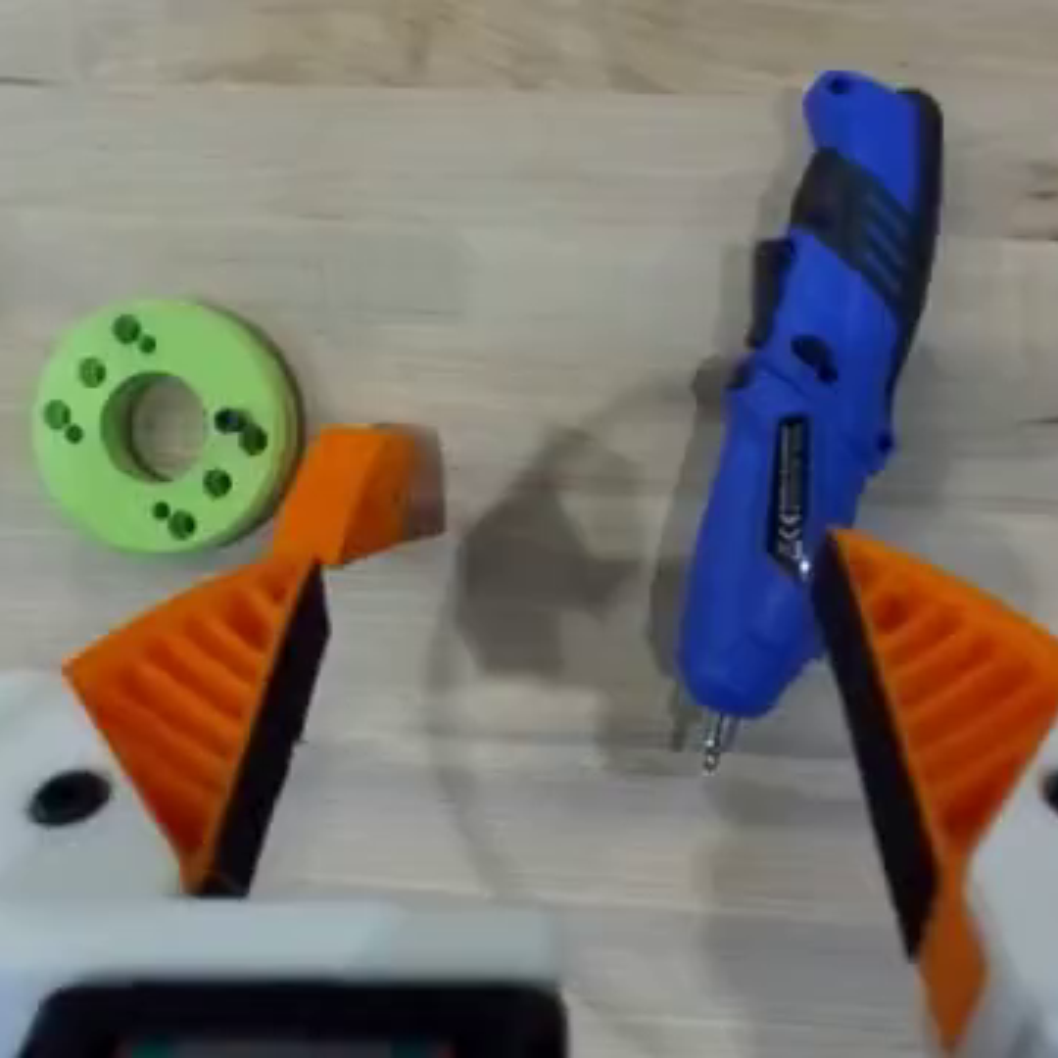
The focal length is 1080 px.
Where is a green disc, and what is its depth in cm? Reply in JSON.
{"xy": [142, 339], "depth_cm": 36.6}
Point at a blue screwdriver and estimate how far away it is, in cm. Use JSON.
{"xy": [841, 274], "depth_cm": 32.8}
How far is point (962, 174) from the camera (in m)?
0.360
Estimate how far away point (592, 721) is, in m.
0.379
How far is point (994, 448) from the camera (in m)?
0.363
